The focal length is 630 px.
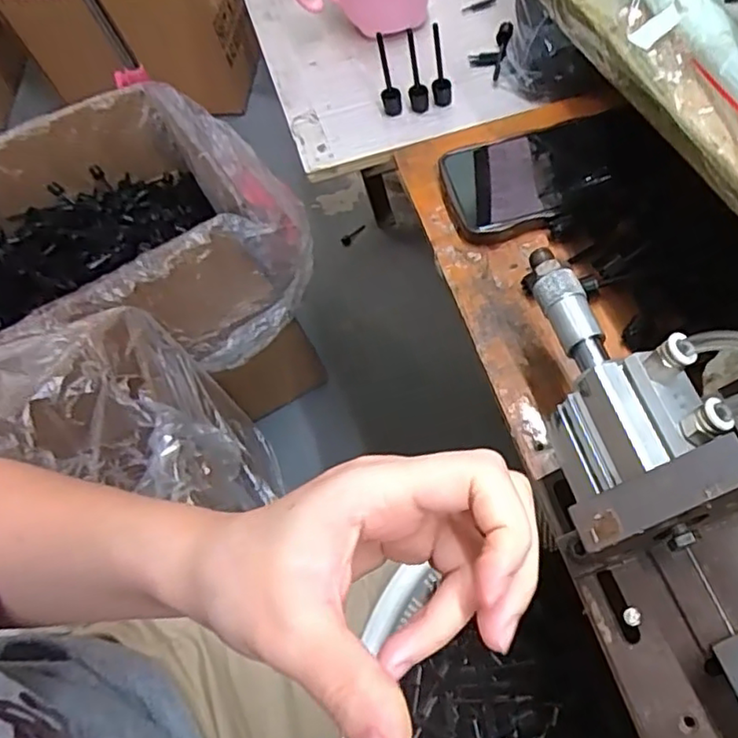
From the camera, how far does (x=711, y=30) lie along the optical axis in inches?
10.11

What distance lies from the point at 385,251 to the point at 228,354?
1.782 ft

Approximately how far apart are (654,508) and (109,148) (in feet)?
3.35

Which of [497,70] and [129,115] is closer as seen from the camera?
[497,70]

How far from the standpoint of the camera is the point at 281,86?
0.53 m

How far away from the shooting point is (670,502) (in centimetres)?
21.6

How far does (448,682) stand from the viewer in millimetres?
490

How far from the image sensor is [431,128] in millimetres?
482

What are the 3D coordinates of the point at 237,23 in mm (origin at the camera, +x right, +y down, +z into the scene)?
(-278, -802, 1546)

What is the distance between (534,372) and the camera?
0.36 m

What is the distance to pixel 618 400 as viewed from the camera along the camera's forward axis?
0.25 meters

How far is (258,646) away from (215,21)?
5.068ft

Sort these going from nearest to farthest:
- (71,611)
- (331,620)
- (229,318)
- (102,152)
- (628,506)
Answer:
(331,620)
(628,506)
(71,611)
(229,318)
(102,152)

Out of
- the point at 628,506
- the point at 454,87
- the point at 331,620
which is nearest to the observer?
the point at 331,620

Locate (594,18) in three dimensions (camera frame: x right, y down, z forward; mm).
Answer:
(117, -179, 300)

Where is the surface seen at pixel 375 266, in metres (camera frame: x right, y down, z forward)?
(0.031, -0.213, 1.328)

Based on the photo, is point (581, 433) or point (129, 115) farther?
point (129, 115)

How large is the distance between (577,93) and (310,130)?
0.677 ft

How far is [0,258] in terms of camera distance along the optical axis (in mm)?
1048

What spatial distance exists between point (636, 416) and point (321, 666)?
0.493 ft

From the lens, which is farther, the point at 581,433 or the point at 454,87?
the point at 454,87

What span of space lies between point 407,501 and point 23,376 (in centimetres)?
63.4

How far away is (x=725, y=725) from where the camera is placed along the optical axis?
239 mm
